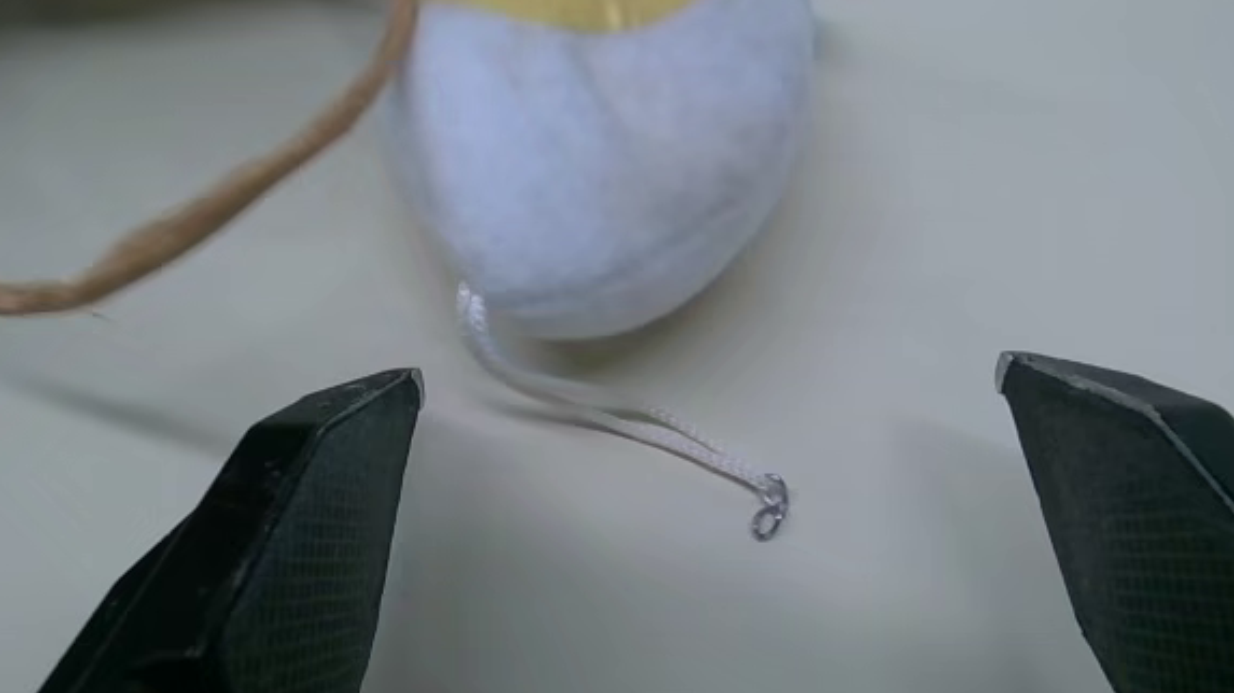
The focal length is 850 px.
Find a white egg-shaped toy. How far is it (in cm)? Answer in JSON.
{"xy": [601, 85], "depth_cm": 10.8}
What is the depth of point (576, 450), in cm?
11.7
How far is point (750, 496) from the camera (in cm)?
11.6
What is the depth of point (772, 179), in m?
0.12
